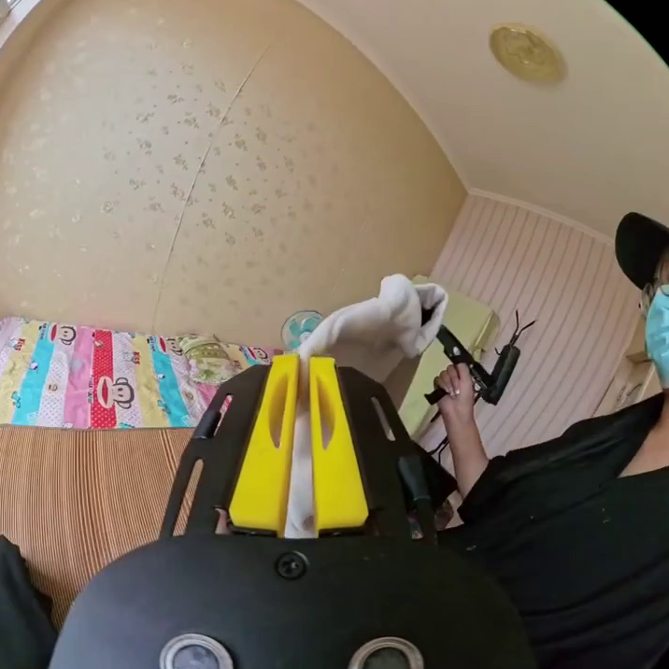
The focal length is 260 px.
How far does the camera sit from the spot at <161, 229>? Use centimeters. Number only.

115.6

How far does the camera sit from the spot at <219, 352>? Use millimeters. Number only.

1472

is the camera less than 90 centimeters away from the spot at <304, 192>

Nope.

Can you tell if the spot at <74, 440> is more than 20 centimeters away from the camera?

Yep.

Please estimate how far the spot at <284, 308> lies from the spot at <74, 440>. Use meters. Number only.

1.531

